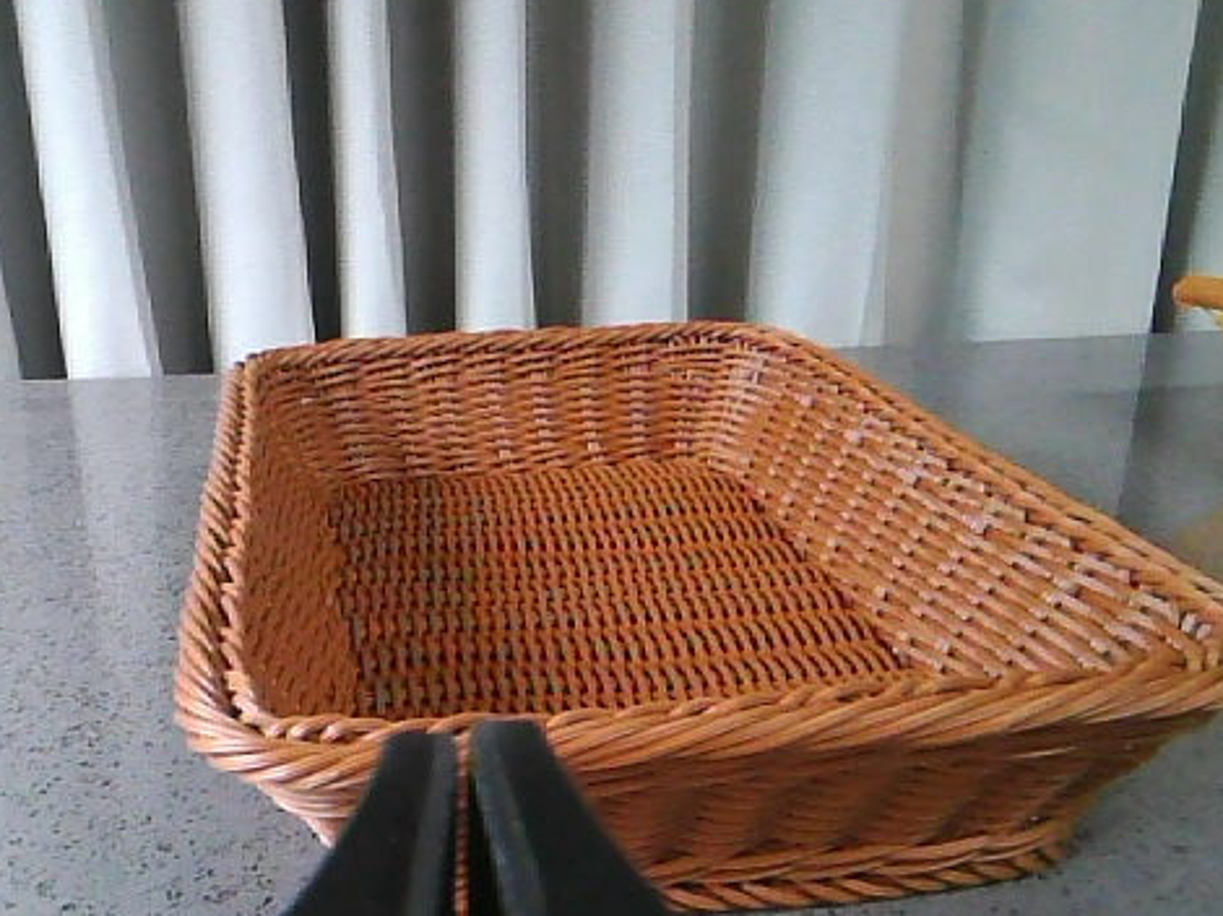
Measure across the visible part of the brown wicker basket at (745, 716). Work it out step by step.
True span ≈ 24.9 cm
Edges: (200, 520), (1220, 711)
Apparent span = √((1220 − 200)² + (711 − 520)²) = 1038 px
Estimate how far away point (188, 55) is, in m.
0.716
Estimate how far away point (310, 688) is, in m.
0.335
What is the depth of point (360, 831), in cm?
9.3
